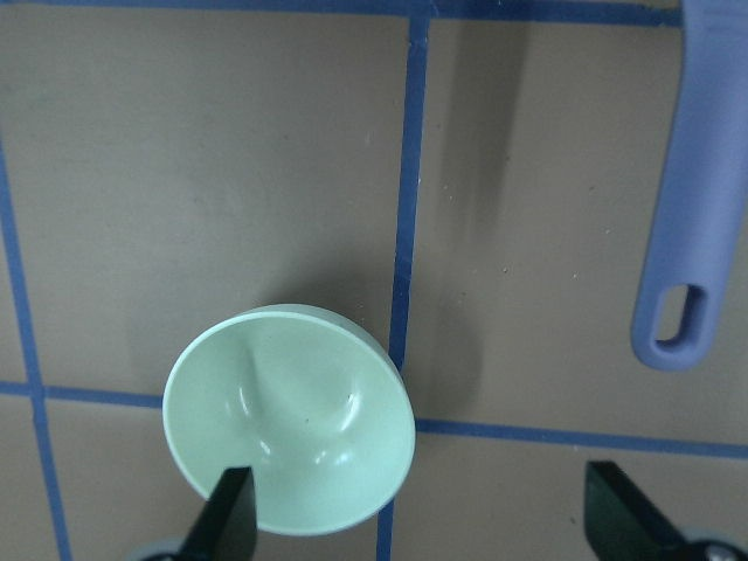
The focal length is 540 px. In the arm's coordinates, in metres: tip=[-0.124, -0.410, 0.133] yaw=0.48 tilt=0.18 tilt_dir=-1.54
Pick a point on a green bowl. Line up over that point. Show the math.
Green bowl: pixel (286, 392)
Where the gripper would land: (420, 308)
Offset right in the picture ~ -0.080 m
Offset up in the picture ~ -0.053 m
Picture right, in the arm's axes = (cos(yaw), sin(yaw)) = (cos(0.48), sin(0.48)) = (0.887, 0.462)
Picture up, in the arm's axes = (-sin(yaw), cos(yaw)) = (-0.462, 0.887)
Move = offset right * picture right + offset up * picture up = -0.080 * (0.887, 0.462) + (-0.053) * (-0.462, 0.887) = (-0.046, -0.084) m
Goal = tip + move = (-0.124, -0.410) + (-0.046, -0.084) = (-0.170, -0.494) m
Distance to move = sqrt((-0.046)**2 + (-0.084)**2) = 0.096 m
Lined up to begin with (within 0.02 m)? 0.096 >= 0.02, so no
